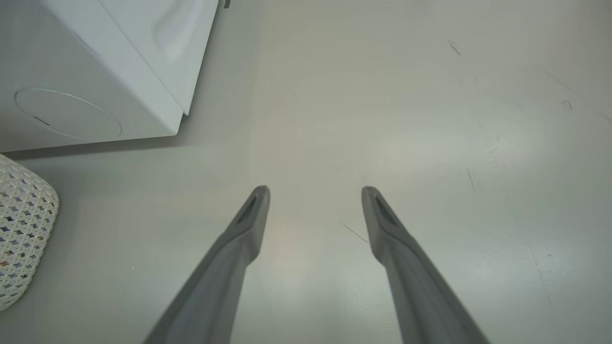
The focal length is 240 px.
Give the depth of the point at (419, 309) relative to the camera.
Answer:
roughly 6.2 cm
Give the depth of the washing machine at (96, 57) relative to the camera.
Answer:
roughly 22.7 cm
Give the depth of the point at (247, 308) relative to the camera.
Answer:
roughly 27.1 cm
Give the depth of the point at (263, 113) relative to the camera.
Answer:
roughly 40.3 cm
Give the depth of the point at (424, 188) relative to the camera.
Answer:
roughly 31.5 cm
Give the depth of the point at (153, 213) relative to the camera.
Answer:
roughly 33.6 cm
